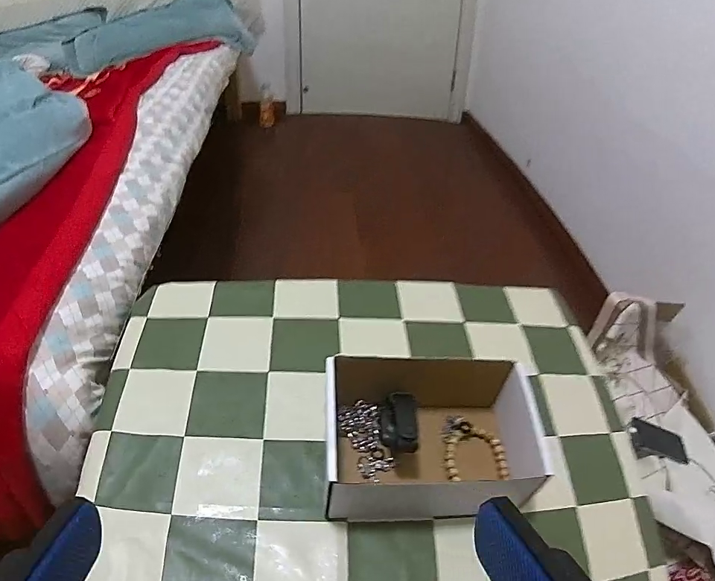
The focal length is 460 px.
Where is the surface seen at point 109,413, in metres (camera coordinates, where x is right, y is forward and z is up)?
(-0.239, 0.384, -0.115)

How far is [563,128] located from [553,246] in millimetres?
422

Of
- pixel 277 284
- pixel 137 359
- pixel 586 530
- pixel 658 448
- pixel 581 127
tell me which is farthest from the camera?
pixel 581 127

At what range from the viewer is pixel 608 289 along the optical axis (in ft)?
4.026

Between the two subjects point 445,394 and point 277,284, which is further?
point 277,284

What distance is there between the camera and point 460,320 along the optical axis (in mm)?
529

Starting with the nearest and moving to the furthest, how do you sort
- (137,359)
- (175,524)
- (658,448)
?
(175,524) → (137,359) → (658,448)

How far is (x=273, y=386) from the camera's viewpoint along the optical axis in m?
0.432

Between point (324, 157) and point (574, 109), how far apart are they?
3.267ft

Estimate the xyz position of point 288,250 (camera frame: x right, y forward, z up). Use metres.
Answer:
(-0.198, 1.323, 0.118)

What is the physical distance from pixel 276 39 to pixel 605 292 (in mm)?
1762

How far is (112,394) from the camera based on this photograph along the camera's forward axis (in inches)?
15.78

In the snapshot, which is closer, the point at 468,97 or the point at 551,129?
the point at 551,129

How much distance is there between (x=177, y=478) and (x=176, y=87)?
110.9 centimetres

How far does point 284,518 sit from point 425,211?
135.1 centimetres

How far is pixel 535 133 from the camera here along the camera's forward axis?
1626mm

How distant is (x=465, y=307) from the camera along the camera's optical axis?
54.9 cm

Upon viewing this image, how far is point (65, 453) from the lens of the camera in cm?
37.8

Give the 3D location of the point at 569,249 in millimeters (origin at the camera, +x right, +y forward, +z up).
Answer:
(716, 1429, 158)

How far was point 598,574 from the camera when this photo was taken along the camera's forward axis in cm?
31.0

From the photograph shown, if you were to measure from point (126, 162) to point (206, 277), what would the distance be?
50.2 centimetres

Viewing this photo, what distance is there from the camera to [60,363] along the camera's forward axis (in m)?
0.408

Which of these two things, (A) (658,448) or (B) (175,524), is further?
(A) (658,448)
